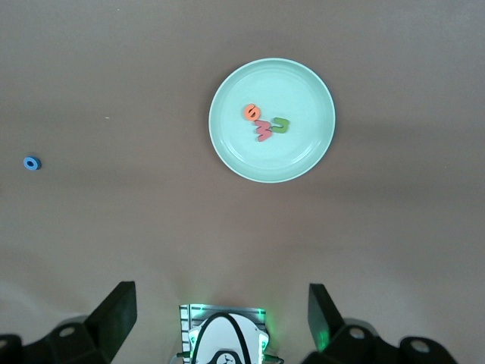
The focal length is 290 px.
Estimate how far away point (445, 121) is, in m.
0.475
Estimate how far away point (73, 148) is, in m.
0.512
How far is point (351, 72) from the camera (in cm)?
44.8
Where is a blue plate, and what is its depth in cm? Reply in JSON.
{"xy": [283, 87], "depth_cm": 45.4}
